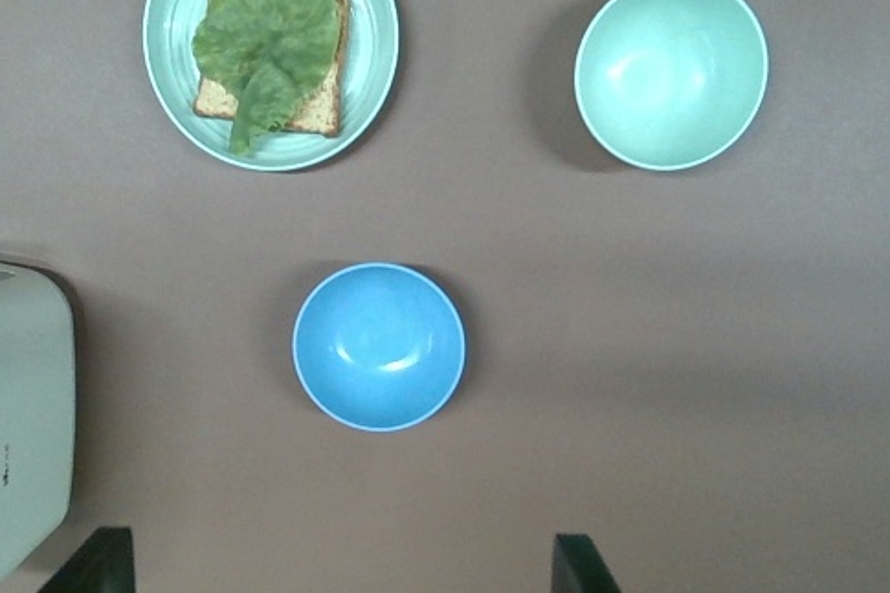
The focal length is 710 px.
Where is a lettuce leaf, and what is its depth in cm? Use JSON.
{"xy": [267, 33], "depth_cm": 54.0}
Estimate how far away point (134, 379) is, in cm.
63.2
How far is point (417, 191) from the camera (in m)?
0.586
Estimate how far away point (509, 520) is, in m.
0.631
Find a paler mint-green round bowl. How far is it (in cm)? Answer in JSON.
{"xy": [670, 61], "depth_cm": 54.3}
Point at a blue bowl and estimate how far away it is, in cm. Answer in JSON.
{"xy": [377, 331], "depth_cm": 59.7}
